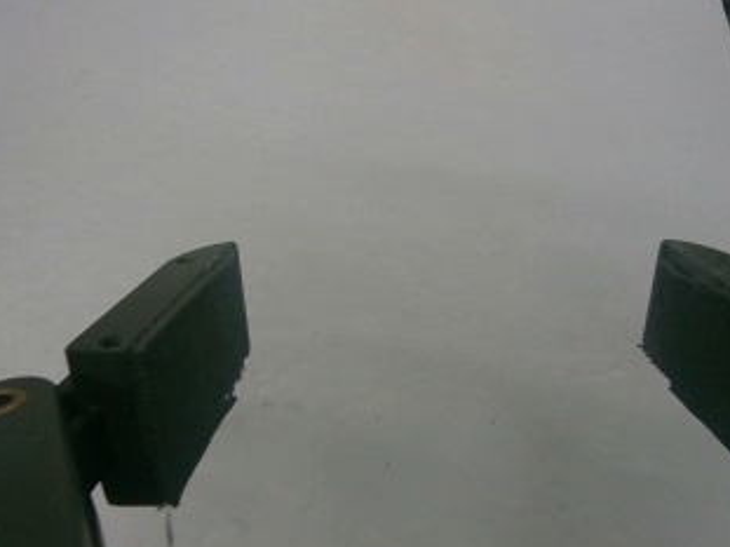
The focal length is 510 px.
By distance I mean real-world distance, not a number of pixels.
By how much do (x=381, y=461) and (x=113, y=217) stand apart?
10.9cm

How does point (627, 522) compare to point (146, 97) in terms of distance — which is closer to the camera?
point (627, 522)

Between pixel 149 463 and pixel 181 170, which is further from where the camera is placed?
pixel 181 170

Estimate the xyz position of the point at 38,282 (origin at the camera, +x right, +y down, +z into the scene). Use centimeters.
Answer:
(-9.1, 0.3, 15.1)

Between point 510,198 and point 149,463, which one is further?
point 510,198

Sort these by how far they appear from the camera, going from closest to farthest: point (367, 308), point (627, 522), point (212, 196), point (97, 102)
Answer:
1. point (627, 522)
2. point (367, 308)
3. point (212, 196)
4. point (97, 102)

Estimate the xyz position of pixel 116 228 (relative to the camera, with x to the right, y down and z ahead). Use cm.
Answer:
(-7.4, -1.3, 16.0)

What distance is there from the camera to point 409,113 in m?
0.180

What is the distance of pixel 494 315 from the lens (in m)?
0.139

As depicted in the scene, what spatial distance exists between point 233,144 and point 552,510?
0.145 m

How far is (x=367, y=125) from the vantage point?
0.178 meters

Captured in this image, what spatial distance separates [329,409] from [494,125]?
0.112 metres

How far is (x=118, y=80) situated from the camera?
194 mm

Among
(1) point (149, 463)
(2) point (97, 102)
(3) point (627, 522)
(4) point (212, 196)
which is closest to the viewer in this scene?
(1) point (149, 463)

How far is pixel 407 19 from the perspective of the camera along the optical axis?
0.208 metres

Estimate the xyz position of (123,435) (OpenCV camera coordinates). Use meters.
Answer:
(-0.032, 0.021, 0.070)

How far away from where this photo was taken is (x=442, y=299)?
0.467ft

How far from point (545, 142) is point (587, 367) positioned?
0.081 m

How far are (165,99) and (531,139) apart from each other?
13.0cm

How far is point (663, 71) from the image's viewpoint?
0.616ft

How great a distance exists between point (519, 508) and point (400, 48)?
16.7cm

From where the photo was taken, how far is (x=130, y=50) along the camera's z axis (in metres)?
0.203

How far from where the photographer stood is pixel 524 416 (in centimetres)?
12.5
